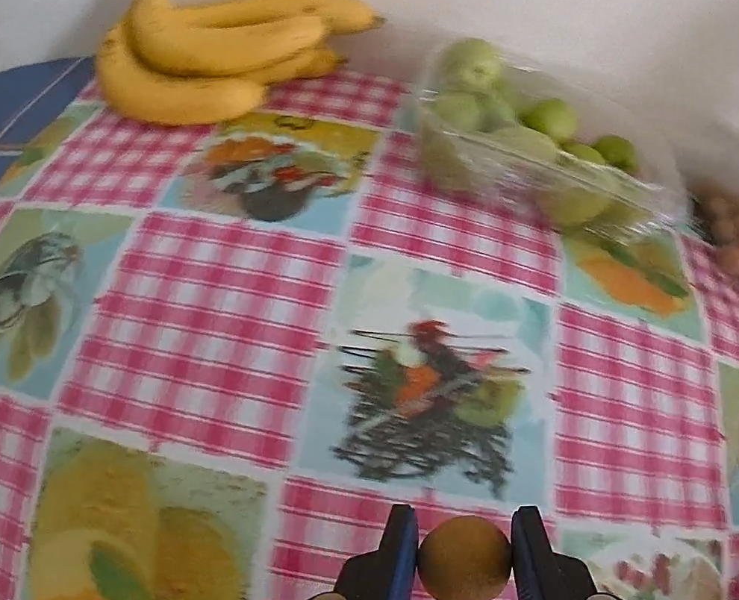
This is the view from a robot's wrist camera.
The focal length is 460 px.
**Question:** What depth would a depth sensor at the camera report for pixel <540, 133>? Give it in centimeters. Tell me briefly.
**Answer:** Roughly 30.1 cm from the viewpoint.

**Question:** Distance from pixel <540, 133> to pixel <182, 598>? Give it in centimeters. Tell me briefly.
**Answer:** roughly 34.7 cm

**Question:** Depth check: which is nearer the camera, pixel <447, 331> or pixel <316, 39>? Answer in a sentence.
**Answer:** I'd say pixel <447, 331>.

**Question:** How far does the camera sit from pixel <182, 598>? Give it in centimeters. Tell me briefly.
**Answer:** Around 14.8 cm.

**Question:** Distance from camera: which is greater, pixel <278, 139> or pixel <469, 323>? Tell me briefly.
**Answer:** Pixel <278, 139>, I'd say.

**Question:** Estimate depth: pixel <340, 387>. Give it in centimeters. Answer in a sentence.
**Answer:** I'd estimate 20.9 cm.

